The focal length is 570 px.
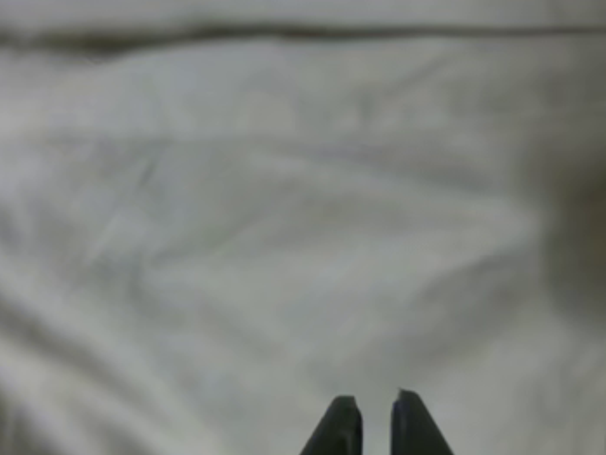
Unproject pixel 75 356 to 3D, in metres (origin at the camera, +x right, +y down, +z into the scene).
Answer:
(-0.096, 0.056, 0.256)

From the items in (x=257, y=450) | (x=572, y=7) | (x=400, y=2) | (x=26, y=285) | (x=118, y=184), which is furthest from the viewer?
(x=26, y=285)

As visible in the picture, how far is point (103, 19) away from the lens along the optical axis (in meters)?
0.245

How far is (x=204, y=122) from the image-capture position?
0.728 ft

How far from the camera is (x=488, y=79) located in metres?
0.171

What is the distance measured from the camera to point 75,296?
0.255 meters

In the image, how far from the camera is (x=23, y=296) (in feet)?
0.885

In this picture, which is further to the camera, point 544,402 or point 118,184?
point 118,184

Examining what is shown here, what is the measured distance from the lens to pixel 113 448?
247 mm

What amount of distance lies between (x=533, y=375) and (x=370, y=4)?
0.435 ft

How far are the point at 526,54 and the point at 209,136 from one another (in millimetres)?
119

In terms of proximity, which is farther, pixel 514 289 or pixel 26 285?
pixel 26 285

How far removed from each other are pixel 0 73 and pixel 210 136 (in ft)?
0.392

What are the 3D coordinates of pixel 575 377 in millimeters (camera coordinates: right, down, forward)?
(82, 45, 160)

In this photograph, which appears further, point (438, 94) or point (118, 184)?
point (118, 184)

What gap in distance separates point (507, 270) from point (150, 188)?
5.63 inches

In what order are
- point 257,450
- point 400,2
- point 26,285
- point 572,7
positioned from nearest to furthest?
point 572,7, point 400,2, point 257,450, point 26,285

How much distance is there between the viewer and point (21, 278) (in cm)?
27.0

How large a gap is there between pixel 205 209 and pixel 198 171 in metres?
0.015

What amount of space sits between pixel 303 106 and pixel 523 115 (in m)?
0.076

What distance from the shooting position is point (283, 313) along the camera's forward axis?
207 mm

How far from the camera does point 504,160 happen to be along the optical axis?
0.555 ft

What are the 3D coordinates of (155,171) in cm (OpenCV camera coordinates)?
(-5.7, -2.2, 23.4)
